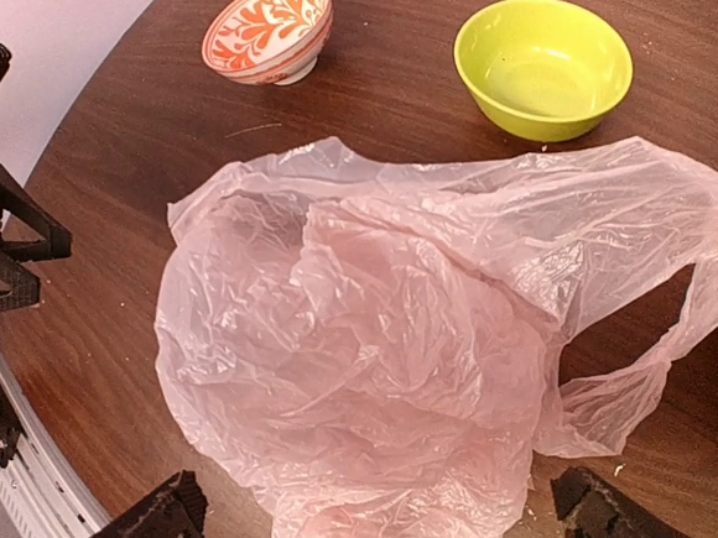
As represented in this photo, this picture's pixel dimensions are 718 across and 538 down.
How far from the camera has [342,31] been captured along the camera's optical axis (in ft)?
1.12

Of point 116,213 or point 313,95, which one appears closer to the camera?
point 313,95

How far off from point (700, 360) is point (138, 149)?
0.50 m

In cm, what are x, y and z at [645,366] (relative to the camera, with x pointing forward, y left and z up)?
(19.7, -16.4, -5.6)

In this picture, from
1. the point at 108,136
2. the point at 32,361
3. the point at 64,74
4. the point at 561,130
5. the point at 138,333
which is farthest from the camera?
the point at 64,74

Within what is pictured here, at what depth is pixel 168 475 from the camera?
26.6 cm

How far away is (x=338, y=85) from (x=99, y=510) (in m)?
0.42

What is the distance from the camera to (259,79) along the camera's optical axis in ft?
0.97

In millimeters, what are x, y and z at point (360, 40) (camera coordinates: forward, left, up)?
(330, 0, 200)

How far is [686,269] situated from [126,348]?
414mm

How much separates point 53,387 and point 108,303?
11.5 cm

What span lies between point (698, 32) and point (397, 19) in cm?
27.5

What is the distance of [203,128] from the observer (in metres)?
0.35

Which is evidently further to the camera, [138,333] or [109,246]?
[109,246]

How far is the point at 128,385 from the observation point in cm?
29.9

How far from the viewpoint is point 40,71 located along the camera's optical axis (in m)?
0.44

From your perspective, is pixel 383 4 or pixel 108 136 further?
pixel 108 136

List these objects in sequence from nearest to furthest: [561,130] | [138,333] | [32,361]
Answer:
[561,130], [138,333], [32,361]

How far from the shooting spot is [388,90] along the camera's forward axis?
304 millimetres

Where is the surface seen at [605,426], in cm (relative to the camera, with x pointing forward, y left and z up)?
(19.4, -13.7, -8.7)

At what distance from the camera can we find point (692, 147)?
0.726ft

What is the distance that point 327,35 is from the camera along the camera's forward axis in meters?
0.29

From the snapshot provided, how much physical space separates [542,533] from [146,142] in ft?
1.52
